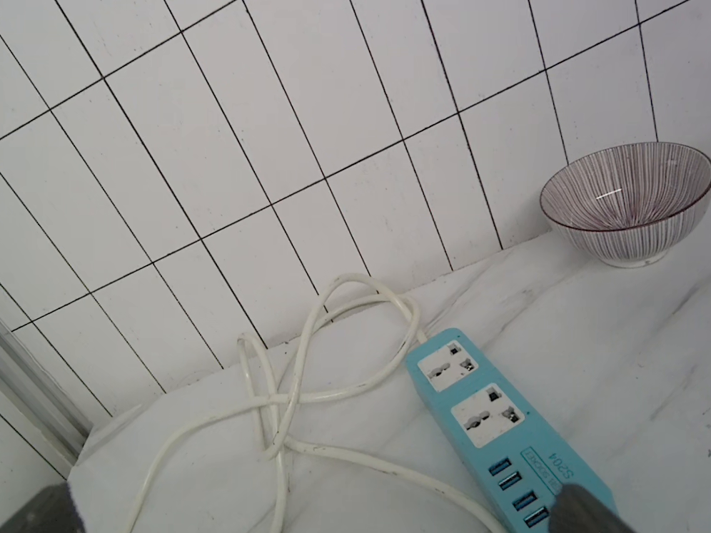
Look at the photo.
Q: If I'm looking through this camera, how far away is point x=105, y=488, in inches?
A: I'd estimate 16.3 inches.
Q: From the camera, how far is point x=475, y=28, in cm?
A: I'd estimate 38.6 centimetres.
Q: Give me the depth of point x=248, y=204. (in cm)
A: 43.7 centimetres from the camera.
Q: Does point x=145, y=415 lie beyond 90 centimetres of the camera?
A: no
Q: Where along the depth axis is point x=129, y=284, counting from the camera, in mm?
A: 463 millimetres from the camera.
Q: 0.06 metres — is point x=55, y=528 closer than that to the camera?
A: no
